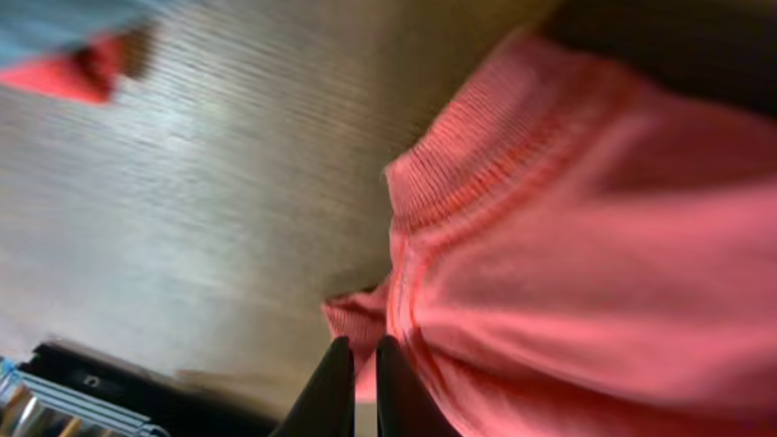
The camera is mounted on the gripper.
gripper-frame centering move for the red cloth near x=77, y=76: left 3.0 inches, up 2.2 inches
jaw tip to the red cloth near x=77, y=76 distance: 4.0 inches
